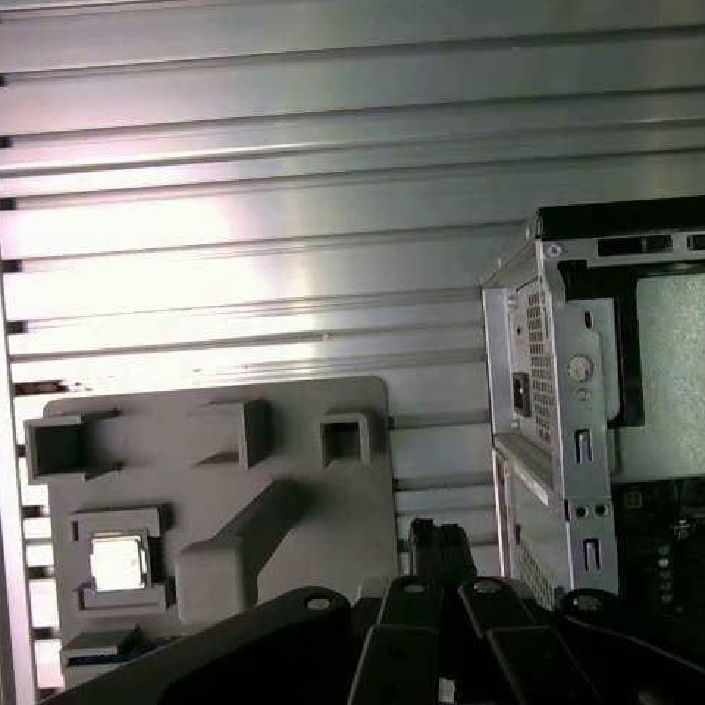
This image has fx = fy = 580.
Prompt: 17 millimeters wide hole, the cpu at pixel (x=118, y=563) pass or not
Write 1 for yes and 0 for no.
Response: 0

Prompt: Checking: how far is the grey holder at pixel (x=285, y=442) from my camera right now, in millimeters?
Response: roughly 368 millimeters

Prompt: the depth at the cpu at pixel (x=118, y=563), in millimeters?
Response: roughly 355 millimeters

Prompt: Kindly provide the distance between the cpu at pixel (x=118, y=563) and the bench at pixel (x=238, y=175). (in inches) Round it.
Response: roughly 10 inches

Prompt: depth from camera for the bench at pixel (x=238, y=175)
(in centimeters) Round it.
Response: roughly 37 centimeters

